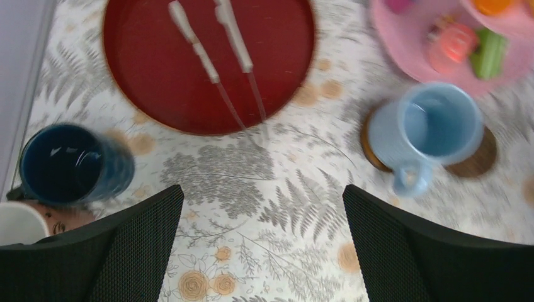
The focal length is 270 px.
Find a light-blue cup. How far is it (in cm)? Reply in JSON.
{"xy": [425, 126], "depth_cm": 37.6}
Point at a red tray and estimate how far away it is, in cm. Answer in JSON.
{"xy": [158, 72], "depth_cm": 38.5}
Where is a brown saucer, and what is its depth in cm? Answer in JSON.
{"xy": [470, 169], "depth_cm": 38.6}
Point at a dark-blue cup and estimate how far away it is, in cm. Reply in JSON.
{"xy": [77, 166], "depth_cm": 35.5}
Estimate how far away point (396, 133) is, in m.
0.307
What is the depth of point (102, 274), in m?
0.078
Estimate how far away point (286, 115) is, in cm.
38.9
